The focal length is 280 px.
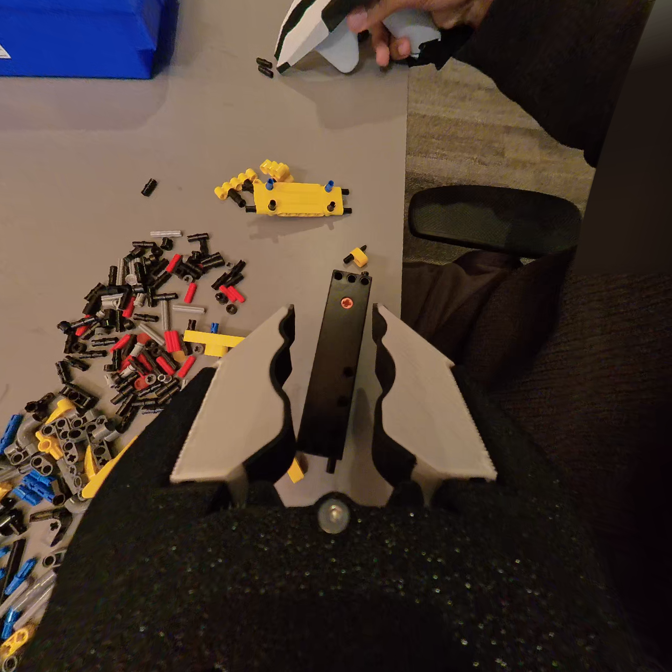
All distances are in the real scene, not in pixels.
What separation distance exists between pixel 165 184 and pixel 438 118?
150.3 cm

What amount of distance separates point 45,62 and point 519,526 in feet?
1.502

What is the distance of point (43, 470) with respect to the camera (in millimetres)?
174

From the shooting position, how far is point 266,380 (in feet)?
0.286

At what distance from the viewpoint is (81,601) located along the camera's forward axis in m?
0.045

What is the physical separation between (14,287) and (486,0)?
0.455 metres

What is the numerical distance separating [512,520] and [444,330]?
0.965ft

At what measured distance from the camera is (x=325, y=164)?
262 millimetres

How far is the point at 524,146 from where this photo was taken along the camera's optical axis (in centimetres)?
128.3

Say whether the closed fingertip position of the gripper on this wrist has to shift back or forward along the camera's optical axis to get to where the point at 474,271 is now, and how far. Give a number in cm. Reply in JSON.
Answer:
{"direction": "forward", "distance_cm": 21.6}

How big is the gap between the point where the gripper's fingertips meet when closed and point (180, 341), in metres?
0.127

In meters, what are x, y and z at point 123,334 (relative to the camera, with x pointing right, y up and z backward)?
(-0.156, 0.001, -0.207)

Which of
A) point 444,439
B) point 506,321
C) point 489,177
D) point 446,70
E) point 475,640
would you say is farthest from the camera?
point 446,70

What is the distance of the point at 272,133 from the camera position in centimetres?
26.8

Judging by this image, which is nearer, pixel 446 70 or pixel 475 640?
pixel 475 640

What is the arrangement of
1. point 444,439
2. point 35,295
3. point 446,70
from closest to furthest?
1. point 444,439
2. point 35,295
3. point 446,70

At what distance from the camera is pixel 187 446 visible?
0.224 feet

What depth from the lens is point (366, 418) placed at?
0.202 m

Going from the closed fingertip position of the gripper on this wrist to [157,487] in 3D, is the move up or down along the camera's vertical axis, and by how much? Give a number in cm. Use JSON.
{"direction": "down", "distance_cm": 4.7}

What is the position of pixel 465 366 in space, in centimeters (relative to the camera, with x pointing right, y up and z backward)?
(12.6, -2.9, -27.4)

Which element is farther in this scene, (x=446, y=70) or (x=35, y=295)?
(x=446, y=70)

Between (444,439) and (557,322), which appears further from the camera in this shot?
(557,322)

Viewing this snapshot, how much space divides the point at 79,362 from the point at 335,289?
0.185 meters

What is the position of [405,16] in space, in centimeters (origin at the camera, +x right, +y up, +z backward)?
(6.4, 29.5, -26.1)

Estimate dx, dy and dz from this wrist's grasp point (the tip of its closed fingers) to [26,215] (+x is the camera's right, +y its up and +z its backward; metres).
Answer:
(-0.250, 0.083, -0.075)

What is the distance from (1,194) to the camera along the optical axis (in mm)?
231

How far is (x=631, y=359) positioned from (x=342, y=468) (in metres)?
0.201
